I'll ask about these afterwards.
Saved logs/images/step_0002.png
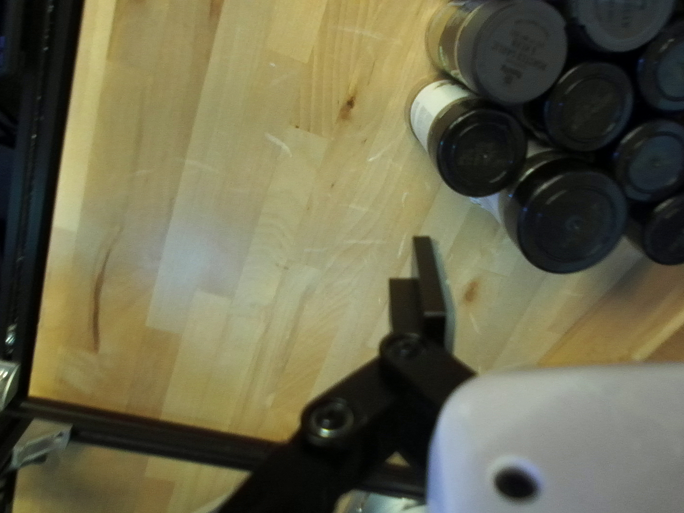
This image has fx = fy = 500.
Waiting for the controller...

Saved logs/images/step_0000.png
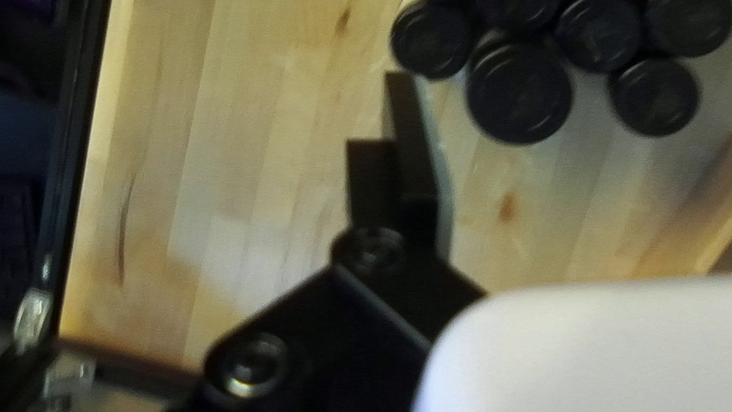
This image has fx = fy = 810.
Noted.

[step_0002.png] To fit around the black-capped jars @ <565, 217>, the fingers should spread 58 millimeters.
